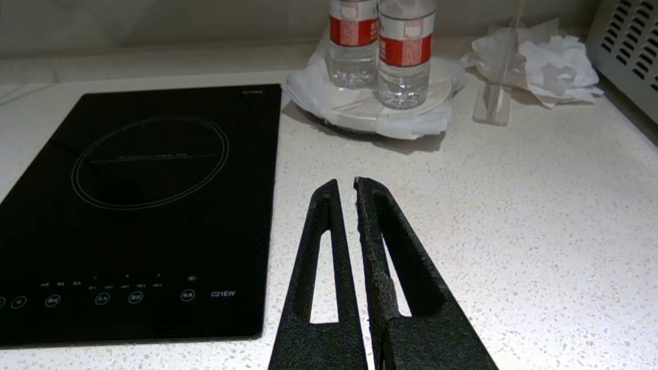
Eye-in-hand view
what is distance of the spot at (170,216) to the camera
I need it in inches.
Roughly 17.9 in from the viewpoint.
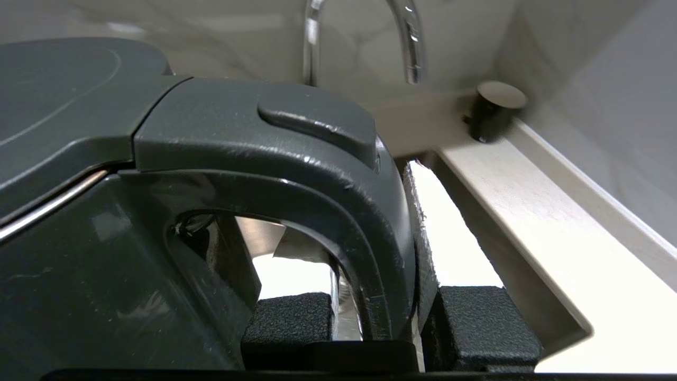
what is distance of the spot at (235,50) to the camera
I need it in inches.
Roughly 20.1 in from the viewpoint.
